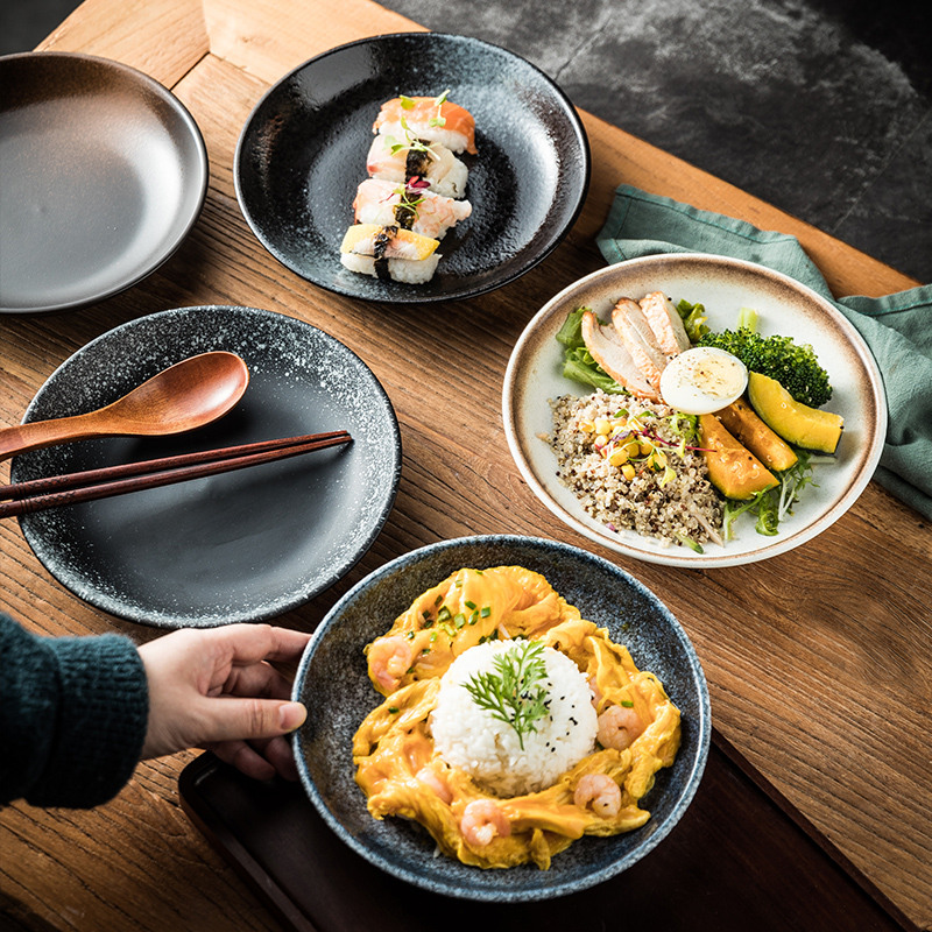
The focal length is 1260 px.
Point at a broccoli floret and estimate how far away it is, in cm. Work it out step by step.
Location: (777, 362)
Edge pixels: (706, 333), (831, 390)
Size in the image = sqrt((831 - 706)^2 + (390 - 333)^2) = 137 px
Actual size: about 8.2 cm
Depth = focal length * actual size / size in the image = 1260 * 8.2 / 137 = 75.4 cm
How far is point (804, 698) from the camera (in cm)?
72.0
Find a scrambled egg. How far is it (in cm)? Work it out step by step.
Location: (449, 788)
Edge pixels: (369, 669), (651, 783)
Size in the image = sqrt((651 - 369)^2 + (783 - 669)^2) = 304 px
Actual size: about 15.7 cm
Depth = focal length * actual size / size in the image = 1260 * 15.7 / 304 = 65.1 cm
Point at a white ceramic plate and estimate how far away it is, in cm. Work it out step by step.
Location: (722, 312)
Edge pixels: (506, 379), (883, 410)
Size in the image = sqrt((883 - 506)^2 + (410 - 379)^2) = 378 px
Actual size: about 23.0 cm
Depth = focal length * actual size / size in the image = 1260 * 23.0 / 378 = 76.7 cm
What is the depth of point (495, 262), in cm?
84.0
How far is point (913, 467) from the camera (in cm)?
75.3
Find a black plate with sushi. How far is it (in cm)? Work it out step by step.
Location: (339, 159)
Edge pixels: (234, 173), (587, 162)
Size in the image = sqrt((587 - 234)^2 + (173 - 162)^2) = 353 px
Actual size: about 24.4 cm
Depth = focal length * actual size / size in the image = 1260 * 24.4 / 353 = 87.1 cm
